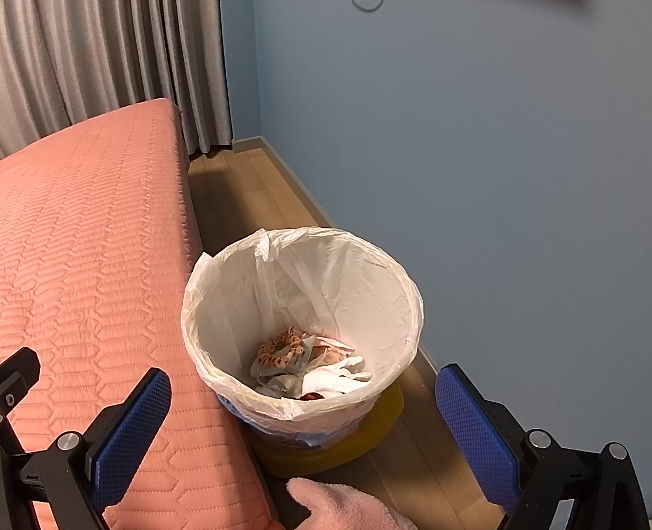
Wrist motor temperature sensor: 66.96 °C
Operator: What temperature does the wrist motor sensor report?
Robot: It reports 66.96 °C.
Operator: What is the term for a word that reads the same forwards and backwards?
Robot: Such a word is called a palindrome.
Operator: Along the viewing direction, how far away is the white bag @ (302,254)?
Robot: 40.3 centimetres
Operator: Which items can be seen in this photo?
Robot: The view contains a lined waste bin with some refuse in it, a bed with a quilted cover, a curtain, a fuzzy pink item, a wall, a wooden-looking floor and the gripper's jaws.
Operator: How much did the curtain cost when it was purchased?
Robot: The price of the curtain cannot be determined from the photo.
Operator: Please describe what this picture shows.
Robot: The picture shows a lined waste bin holding some refuse, standing in the narrow space between a pink-covered bed and a blue wall, with two gripper jaws in the foreground.
